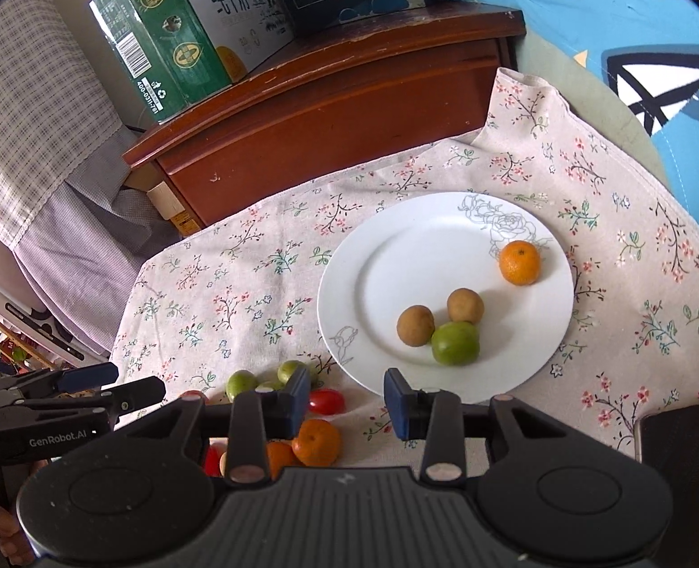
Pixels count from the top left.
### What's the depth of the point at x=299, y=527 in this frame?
Maybe 4.2 cm.

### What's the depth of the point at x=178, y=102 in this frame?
Maybe 29.8 cm.

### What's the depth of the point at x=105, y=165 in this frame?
Maybe 48.5 cm.

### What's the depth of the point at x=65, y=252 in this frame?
Maybe 47.1 cm.

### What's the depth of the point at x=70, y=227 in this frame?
Maybe 45.4 cm.

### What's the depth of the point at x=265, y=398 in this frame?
Maybe 9.7 cm.

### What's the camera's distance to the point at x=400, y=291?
Maybe 27.1 cm.

